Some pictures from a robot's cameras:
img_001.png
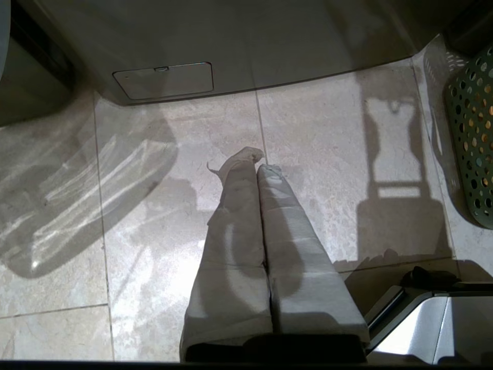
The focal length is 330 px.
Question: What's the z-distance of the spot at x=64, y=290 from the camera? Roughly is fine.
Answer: The picture puts the spot at x=64, y=290 at a depth of 566 millimetres.

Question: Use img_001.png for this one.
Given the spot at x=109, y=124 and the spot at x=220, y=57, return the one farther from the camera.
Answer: Depth comparison of the spot at x=109, y=124 and the spot at x=220, y=57: the farther is the spot at x=109, y=124.

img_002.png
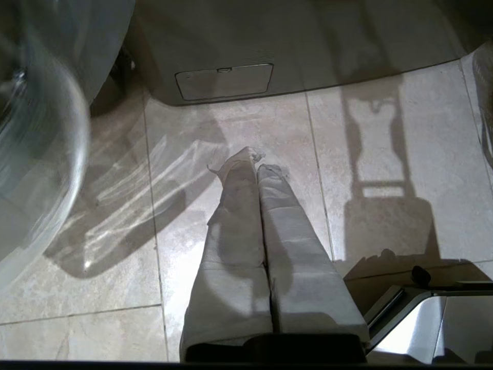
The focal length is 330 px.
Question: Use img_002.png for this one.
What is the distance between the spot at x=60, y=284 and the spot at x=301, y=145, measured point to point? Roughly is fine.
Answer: The actual distance between the spot at x=60, y=284 and the spot at x=301, y=145 is close to 506 millimetres.

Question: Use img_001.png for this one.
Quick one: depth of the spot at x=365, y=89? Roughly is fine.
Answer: Seen from the camera, the spot at x=365, y=89 lies at a depth of 676 millimetres.

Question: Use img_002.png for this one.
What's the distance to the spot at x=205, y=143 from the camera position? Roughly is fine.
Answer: The spot at x=205, y=143 appears at a camera distance of 634 millimetres.

